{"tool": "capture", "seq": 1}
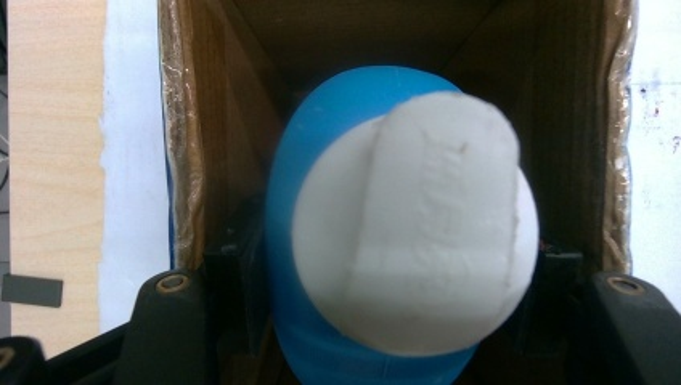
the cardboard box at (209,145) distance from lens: 8.5 centimetres.
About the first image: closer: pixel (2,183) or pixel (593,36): Pixel (593,36).
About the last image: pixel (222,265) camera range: 6.6 centimetres.
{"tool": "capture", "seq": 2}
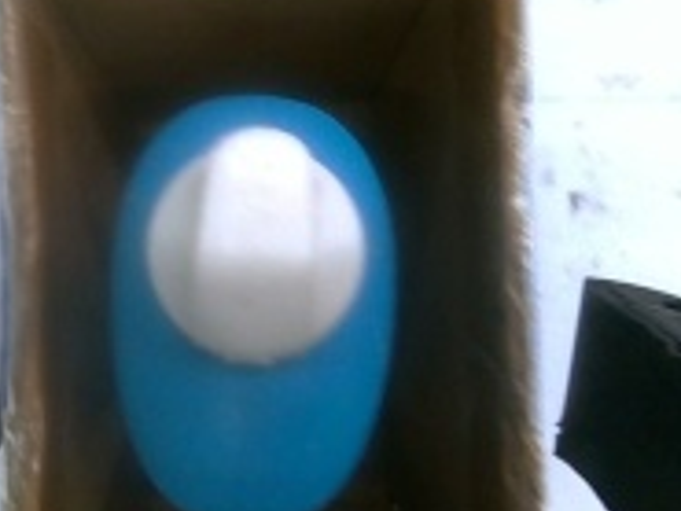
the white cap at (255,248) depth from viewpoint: 11.2 centimetres.
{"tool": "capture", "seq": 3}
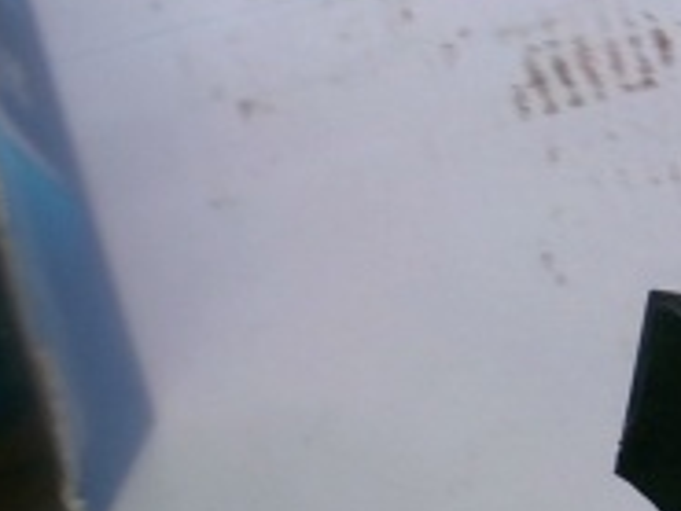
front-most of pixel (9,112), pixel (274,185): Pixel (9,112).
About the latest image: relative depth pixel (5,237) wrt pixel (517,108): -19.7 centimetres.
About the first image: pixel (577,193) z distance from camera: 8.2 centimetres.
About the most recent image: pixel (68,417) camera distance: 16.8 centimetres.
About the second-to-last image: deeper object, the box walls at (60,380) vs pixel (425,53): Pixel (425,53).
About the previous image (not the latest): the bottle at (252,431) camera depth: 13.5 centimetres.
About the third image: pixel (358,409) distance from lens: 34.6 centimetres.
